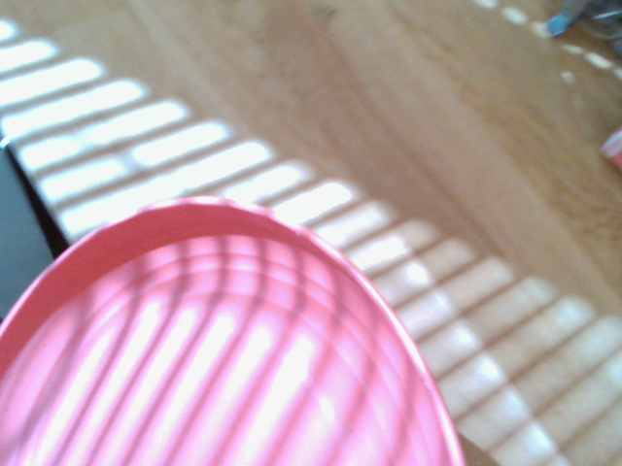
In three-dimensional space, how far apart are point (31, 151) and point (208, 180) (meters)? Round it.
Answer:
Roughly 0.10 metres.
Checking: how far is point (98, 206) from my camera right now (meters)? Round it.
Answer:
Roughly 0.33 metres.
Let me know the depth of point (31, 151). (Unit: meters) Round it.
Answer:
Roughly 0.33 metres.
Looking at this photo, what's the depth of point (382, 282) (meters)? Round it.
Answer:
Roughly 0.35 metres.
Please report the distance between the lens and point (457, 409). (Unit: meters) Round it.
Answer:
Roughly 0.33 metres.
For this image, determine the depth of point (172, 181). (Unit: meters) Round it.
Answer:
Roughly 0.34 metres.
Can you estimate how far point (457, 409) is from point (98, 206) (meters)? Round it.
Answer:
Roughly 0.23 metres.
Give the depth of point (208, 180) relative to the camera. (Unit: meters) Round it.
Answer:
Roughly 0.35 metres.
